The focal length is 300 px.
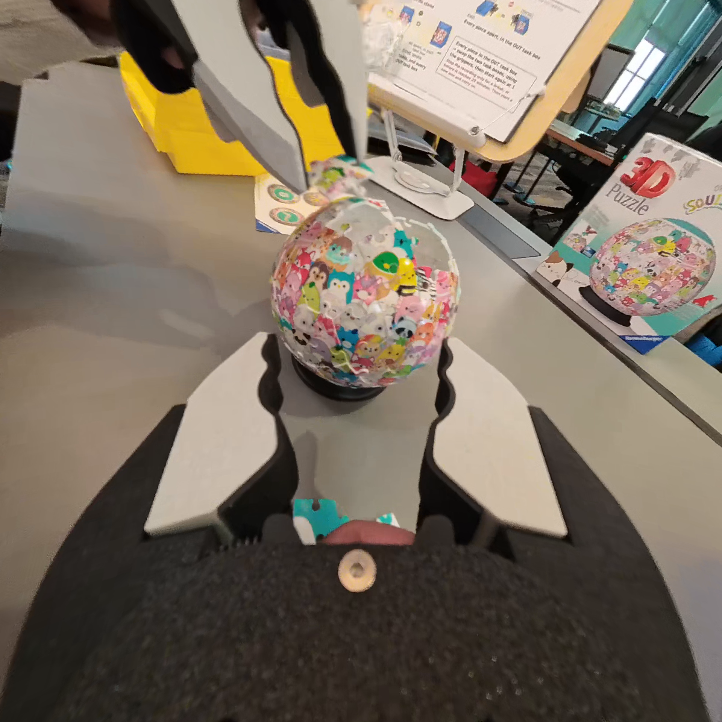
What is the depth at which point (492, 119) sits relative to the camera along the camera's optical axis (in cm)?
41.7

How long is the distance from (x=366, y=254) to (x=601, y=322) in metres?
0.449

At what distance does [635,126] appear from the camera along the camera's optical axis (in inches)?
79.32

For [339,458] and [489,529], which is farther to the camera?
[339,458]

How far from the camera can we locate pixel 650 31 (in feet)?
14.990

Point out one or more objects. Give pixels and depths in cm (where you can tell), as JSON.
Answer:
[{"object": "yellow bin", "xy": [187, 129], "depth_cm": 35.8}, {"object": "puzzle ball", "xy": [363, 308], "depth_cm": 16.0}, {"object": "grey table", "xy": [117, 312], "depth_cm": 23.9}, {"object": "black stand", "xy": [336, 390]}, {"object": "sheet holder", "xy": [469, 58], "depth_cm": 41.5}, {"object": "puzzle box", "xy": [644, 254], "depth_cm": 38.4}]

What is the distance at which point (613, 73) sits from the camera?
7.783 ft

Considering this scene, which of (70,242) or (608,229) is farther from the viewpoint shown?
(608,229)

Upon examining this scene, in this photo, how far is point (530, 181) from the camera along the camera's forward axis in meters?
3.630

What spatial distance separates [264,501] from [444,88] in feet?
1.872

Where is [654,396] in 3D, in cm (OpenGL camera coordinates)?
(34.6, -4.2, -35.8)

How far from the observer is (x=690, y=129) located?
2030 millimetres

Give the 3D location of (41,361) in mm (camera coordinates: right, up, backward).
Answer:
(-210, 0, -200)

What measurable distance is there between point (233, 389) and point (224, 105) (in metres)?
0.113

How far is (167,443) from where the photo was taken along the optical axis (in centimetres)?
7.5

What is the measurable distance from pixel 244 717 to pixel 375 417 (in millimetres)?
205

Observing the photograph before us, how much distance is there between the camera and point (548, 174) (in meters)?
3.969

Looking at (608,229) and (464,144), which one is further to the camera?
(464,144)
